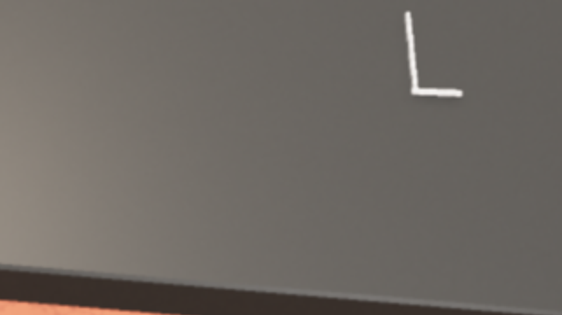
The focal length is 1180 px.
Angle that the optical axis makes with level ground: 44°
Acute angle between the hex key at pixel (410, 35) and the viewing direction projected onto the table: 1°
